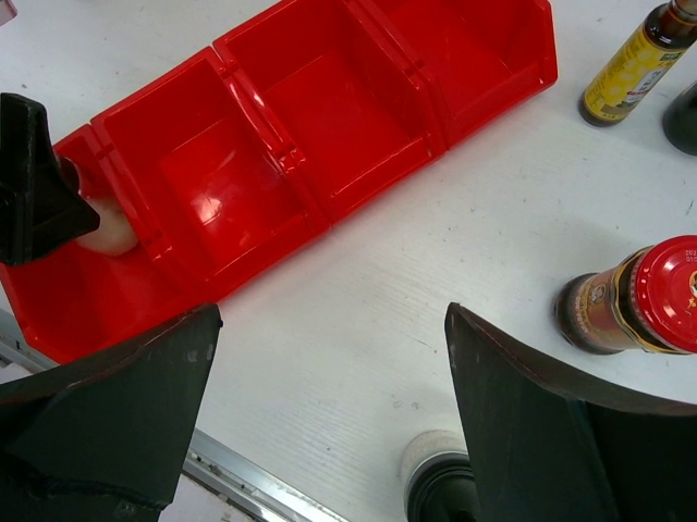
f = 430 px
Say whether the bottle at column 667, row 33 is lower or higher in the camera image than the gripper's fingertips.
The bottle at column 667, row 33 is higher in the camera image.
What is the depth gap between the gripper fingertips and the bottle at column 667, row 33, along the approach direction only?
Estimated 22.8 cm.
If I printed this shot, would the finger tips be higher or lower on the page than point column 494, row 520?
In the shot, the finger tips appear higher than point column 494, row 520.
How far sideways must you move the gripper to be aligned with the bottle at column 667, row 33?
Roughly 22.3 cm right.
